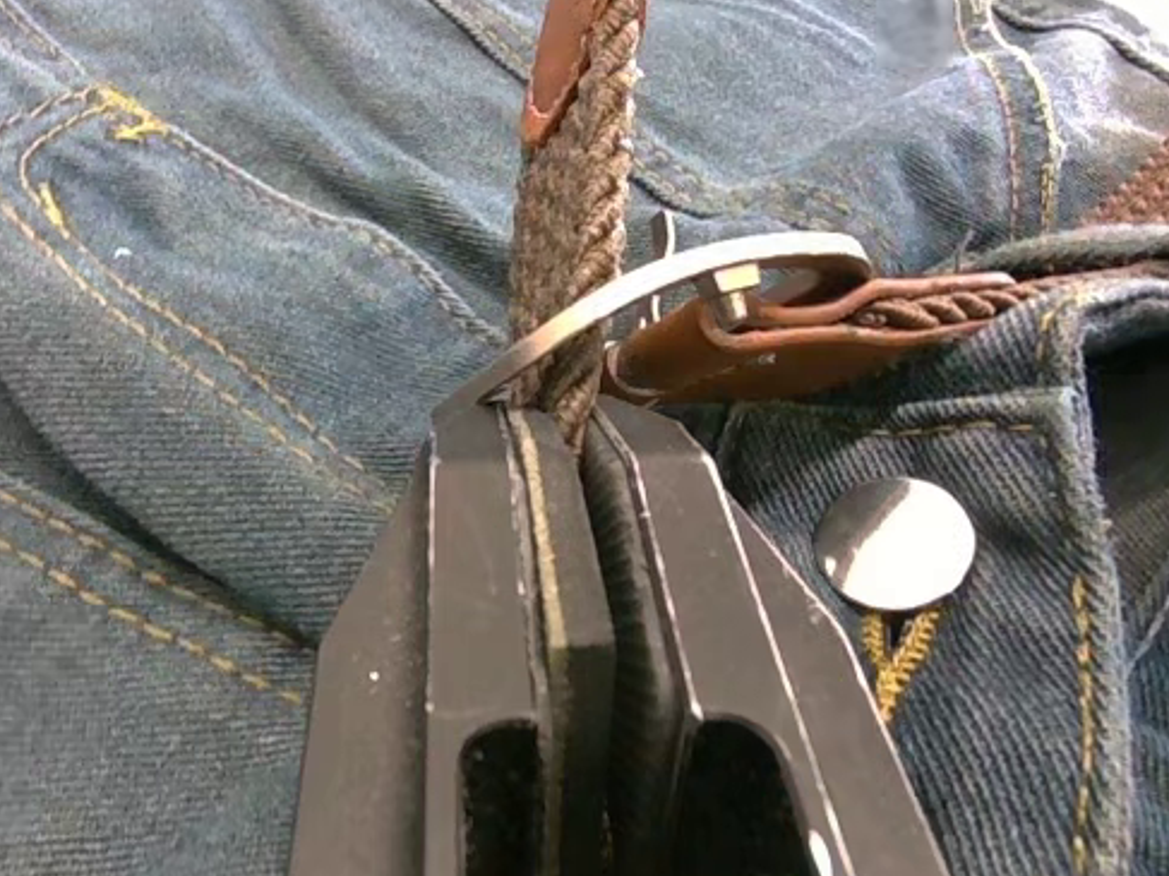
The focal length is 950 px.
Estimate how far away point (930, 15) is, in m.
0.250
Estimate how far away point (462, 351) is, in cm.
13.9
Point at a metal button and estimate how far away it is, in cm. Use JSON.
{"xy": [894, 543], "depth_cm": 9.1}
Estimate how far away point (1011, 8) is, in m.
0.255
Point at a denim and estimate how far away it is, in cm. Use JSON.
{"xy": [121, 142], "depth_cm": 15.7}
